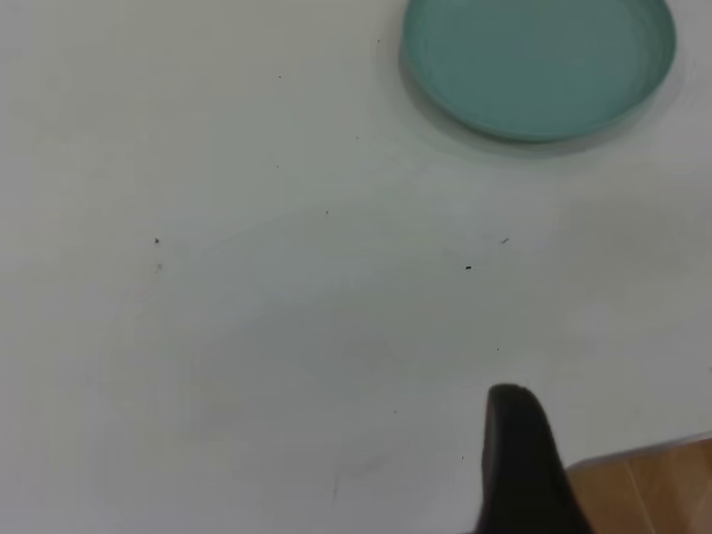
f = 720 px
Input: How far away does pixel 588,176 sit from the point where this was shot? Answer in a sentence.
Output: I'd say 19.3 inches.
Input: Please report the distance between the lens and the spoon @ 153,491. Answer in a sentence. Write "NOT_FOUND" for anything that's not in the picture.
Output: NOT_FOUND
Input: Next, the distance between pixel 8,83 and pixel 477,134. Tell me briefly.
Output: Somewhere around 14.2 inches.
